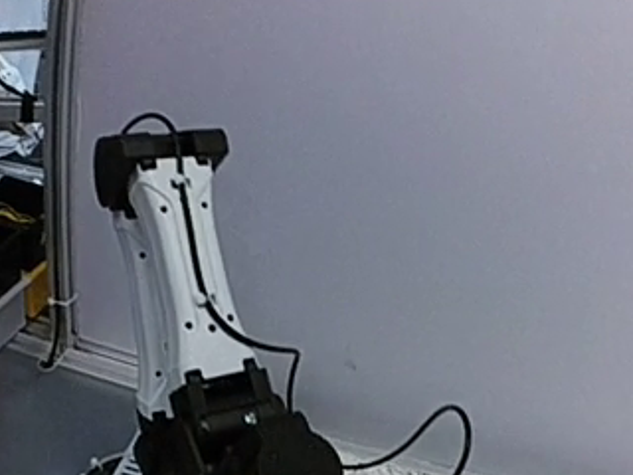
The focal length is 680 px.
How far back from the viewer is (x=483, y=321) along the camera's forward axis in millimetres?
775

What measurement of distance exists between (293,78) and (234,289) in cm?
27.3

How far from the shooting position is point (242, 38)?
2.322ft

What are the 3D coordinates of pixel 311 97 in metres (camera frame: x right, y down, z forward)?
(-0.007, -0.148, 0.716)

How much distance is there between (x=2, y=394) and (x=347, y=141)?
532 mm

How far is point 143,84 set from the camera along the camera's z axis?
2.470 feet

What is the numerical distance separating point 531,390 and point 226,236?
416mm

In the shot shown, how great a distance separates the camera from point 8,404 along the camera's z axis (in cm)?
78.7

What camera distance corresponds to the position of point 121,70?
75.3 centimetres

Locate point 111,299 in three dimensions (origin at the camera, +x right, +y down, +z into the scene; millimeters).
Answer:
(-273, 78, 880)

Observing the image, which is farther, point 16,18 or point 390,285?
point 16,18

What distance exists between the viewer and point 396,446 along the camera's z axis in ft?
2.90

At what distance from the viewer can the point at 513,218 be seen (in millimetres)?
716

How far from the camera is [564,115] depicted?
2.160ft

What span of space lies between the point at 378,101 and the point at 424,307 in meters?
0.25

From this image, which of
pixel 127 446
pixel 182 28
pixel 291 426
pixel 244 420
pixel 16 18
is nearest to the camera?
pixel 291 426

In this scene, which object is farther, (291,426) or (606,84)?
(606,84)

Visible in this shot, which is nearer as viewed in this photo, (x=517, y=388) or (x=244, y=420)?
(x=244, y=420)

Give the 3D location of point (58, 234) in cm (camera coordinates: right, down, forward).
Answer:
(-33.4, -0.9, 84.4)

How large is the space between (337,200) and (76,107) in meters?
0.34

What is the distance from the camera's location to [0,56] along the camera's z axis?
840 mm

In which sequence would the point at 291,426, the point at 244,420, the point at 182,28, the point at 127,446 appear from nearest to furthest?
the point at 291,426
the point at 244,420
the point at 182,28
the point at 127,446

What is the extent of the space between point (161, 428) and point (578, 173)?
0.49 meters
